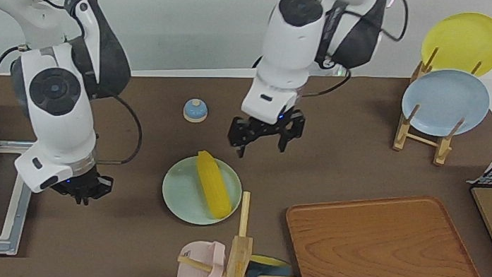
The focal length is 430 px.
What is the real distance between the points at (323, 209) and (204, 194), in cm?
27.4
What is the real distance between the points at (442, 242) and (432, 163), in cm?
22.0
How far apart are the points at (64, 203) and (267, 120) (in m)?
0.53
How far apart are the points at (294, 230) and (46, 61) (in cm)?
62.4
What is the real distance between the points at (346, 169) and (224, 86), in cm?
40.2
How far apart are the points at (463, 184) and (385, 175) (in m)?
0.19
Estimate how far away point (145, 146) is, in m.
1.10
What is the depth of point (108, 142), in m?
1.10
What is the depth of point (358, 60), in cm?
71.7
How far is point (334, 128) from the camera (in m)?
1.14
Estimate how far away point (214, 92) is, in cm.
121.3
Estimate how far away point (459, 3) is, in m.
1.81
